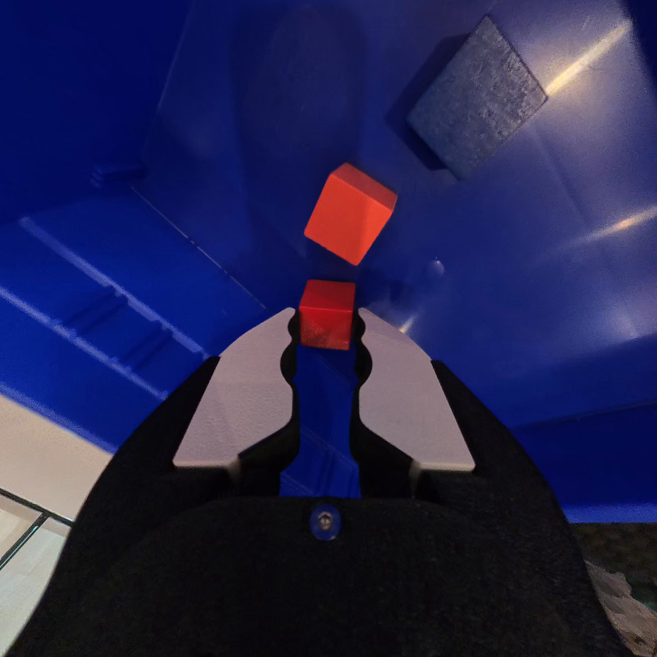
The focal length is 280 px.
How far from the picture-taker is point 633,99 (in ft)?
0.271

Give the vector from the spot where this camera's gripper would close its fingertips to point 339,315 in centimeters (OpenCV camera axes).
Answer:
(0.6, 0.2, -2.2)

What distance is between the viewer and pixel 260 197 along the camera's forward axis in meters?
0.131

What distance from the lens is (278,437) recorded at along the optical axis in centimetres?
6.9

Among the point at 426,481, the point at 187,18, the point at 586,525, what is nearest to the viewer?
the point at 426,481

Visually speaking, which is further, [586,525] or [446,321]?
[586,525]

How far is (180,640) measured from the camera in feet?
0.122

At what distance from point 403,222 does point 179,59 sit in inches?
4.21

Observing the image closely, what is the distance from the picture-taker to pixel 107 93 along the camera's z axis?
0.318ft

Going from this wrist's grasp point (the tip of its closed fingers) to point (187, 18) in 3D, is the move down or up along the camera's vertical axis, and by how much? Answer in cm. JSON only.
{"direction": "up", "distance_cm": 10.1}

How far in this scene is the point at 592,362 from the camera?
0.456ft

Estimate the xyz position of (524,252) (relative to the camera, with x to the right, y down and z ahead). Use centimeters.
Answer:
(8.3, -3.2, 11.6)

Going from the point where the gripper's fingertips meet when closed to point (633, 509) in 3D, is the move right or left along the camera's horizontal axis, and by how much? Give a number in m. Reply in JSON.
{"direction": "right", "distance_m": 0.143}

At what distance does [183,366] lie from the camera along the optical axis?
12.8 centimetres

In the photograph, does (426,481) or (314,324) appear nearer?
(426,481)

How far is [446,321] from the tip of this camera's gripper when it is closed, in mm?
64

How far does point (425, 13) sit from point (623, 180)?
85 millimetres

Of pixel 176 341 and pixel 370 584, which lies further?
pixel 176 341

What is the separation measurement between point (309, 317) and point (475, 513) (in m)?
0.091

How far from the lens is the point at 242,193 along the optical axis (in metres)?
0.132

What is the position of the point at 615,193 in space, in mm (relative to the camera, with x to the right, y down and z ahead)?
(101, -47, 97)

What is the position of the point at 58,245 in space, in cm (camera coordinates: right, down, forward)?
(-11.0, -3.4, 11.3)

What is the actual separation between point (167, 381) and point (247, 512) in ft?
0.298

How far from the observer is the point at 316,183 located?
12.1 centimetres

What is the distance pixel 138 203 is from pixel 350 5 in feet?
0.413

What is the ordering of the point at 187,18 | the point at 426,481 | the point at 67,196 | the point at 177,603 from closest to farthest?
the point at 177,603, the point at 426,481, the point at 187,18, the point at 67,196

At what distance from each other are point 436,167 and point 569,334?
0.103 meters
